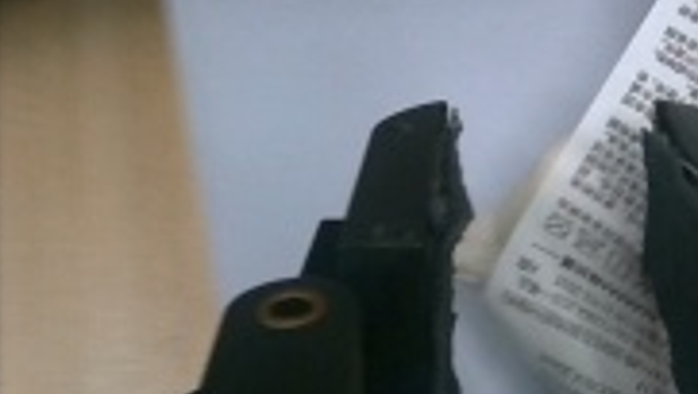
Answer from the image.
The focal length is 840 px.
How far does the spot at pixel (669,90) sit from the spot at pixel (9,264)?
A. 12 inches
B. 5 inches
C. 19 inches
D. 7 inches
B

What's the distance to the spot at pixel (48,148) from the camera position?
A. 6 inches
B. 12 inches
A

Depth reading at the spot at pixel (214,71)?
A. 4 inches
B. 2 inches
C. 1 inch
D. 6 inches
D

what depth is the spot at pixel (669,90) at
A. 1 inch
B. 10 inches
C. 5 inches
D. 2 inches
C

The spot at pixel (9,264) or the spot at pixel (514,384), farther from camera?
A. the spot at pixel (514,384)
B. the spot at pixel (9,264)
B

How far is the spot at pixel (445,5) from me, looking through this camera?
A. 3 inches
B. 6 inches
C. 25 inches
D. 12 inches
B

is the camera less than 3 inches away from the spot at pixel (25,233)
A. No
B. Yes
A

